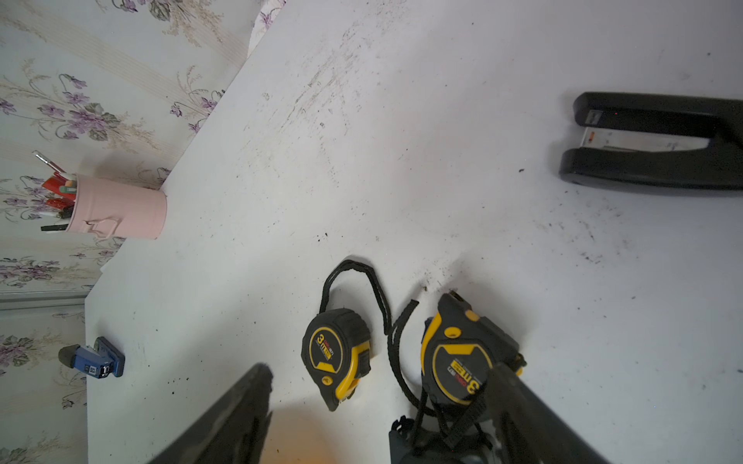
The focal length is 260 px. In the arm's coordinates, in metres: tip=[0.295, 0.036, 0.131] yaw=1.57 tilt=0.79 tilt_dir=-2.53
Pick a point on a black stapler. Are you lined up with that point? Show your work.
Black stapler: at (666, 142)
Where the gripper would land if it went straight down: (446, 330)
Gap right in the image ≈ 0.121 m
Gap up in the image ≈ 0.102 m
Image right, in the arm's axes = (cos(yaw), sin(yaw)) = (cos(1.57), sin(1.57)) = (0.001, 1.000)
Image up, in the arm's axes = (-sin(yaw), cos(yaw)) = (-1.000, 0.001)
Move = gap right × image right + gap up × image up = 0.121 × (0.001, 1.000) + 0.102 × (-1.000, 0.001) = (-0.102, 0.121) m
Target = tip + move = (0.295, 0.036) + (-0.102, 0.121) = (0.193, 0.157) m
Distance to move = √((-0.102)² + 0.121²) = 0.158 m
Lined up (within 0.02 m)? 0.158 ≥ 0.02, so no
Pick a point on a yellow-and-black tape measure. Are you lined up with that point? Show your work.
Yellow-and-black tape measure: at (336, 342)
Where the gripper would land if it went straight down: (446, 330)
Gap right in the image ≈ -0.093 m
Gap up in the image ≈ -0.018 m
Image right, in the arm's axes = (cos(yaw), sin(yaw)) = (cos(1.57), sin(1.57)) = (0.001, 1.000)
Image up, in the arm's axes = (-sin(yaw), cos(yaw)) = (-1.000, 0.001)
Move = gap right × image right + gap up × image up = -0.093 × (0.001, 1.000) + (-0.018) × (-1.000, 0.001) = (0.018, -0.093) m
Target = tip + move = (0.295, 0.036) + (0.018, -0.093) = (0.313, -0.057) m
Distance to move = √(0.018² + (-0.093)²) = 0.095 m
Lined up (within 0.02 m)? 0.095 ≥ 0.02, so no
